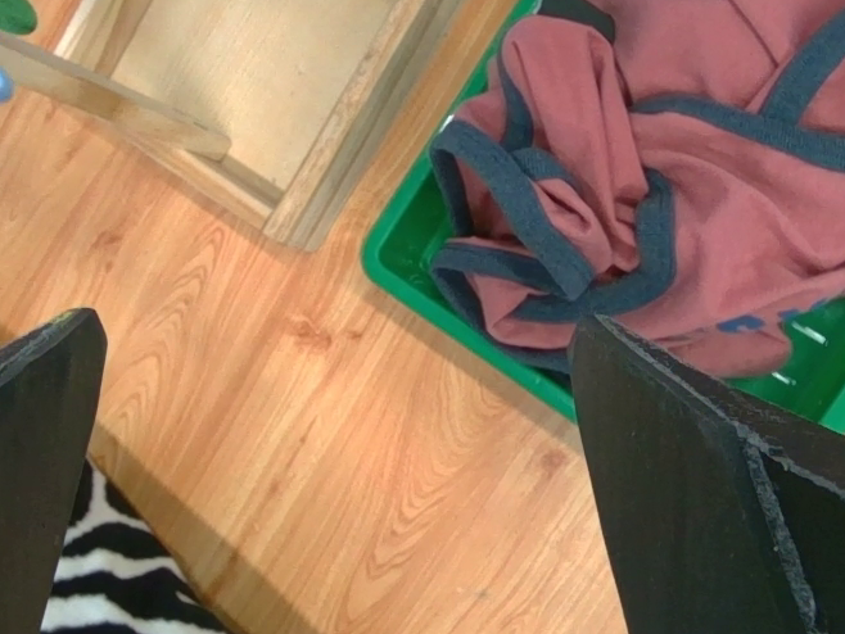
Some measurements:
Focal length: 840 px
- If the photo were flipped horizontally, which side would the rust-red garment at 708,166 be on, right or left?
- Left
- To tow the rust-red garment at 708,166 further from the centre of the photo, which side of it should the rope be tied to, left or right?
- Right
